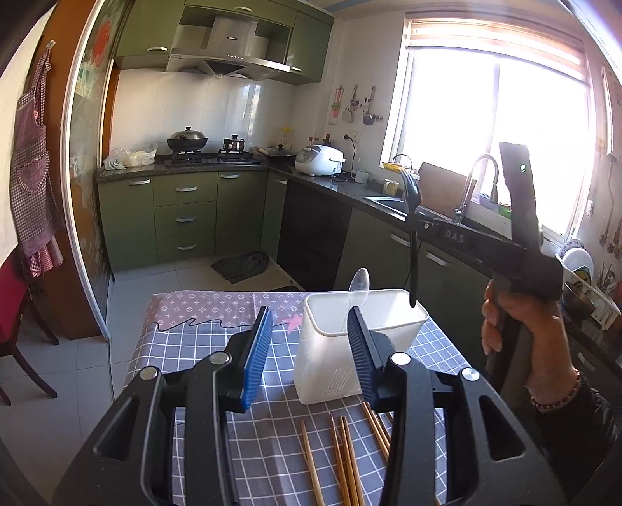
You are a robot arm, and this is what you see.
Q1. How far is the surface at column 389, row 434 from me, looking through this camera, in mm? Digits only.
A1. 244

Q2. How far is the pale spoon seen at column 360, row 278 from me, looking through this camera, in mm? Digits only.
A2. 272

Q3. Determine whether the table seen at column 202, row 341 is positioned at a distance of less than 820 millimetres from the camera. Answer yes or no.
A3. Yes

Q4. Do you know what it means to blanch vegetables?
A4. Boiling briefly, then cooling in ice water

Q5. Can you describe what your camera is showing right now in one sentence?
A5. A kitchen with green cabinets and a bright window is seen past black gripper jaws with blue pads, with a white container and wooden chopsticks on a checked tablecloth and a person's hand holding a black device on the right.

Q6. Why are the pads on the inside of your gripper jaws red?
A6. They aren't red; the pads are blue.

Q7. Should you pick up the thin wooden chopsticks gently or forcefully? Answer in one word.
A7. Gently

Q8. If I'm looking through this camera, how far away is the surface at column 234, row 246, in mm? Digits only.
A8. 1890

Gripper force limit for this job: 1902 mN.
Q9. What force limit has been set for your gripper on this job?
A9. The gripper force limit is 1902 mN.

